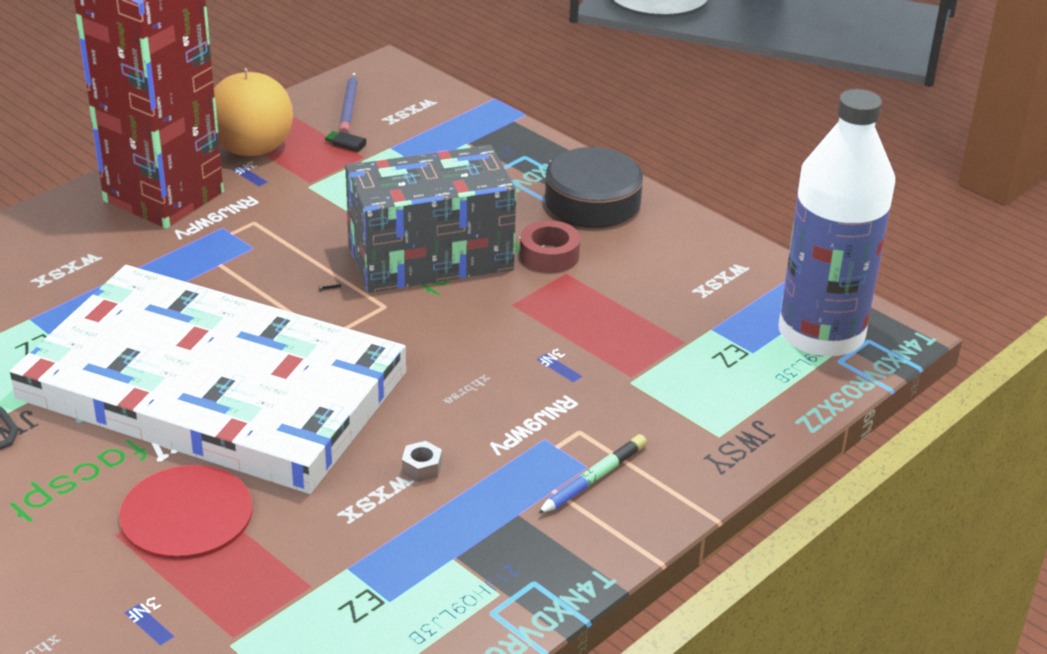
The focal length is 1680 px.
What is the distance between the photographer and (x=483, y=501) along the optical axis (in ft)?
3.862

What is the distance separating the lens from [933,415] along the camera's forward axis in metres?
1.100

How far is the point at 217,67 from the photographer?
10.261 ft

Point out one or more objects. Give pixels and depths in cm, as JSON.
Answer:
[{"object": "nut", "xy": [421, 454], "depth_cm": 120.6}, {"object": "plug", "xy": [346, 141], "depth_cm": 154.5}]

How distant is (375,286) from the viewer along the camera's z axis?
4.489ft

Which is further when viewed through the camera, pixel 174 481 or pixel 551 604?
pixel 174 481

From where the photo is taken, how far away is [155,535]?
3.728 feet

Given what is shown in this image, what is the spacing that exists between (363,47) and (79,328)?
1.999 meters

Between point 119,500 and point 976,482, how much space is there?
0.598 m

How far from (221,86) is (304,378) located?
38.2 centimetres

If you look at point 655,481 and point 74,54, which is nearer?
point 655,481

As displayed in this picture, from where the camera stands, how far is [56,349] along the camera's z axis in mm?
1257

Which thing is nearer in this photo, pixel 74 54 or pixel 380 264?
pixel 380 264

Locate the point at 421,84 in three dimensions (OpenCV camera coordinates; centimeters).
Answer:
(-10.0, -23.8, 165.0)

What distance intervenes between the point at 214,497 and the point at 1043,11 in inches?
73.46

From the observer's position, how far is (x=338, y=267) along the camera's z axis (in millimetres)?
1398

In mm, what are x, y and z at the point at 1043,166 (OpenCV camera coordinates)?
(883, -273, 2858)

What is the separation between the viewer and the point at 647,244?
1438 millimetres
